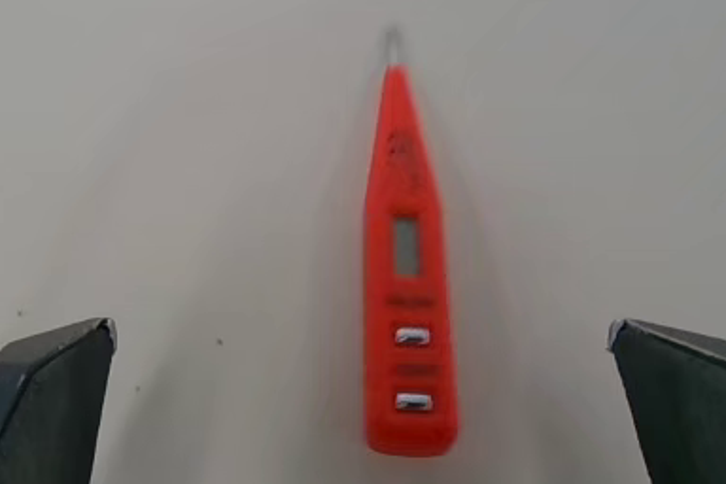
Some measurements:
[request] What is the depth value of the tester?
[reply] About 14.7 cm.
[request] Do you know how wide the tester is?
[reply] About 1.7 cm.
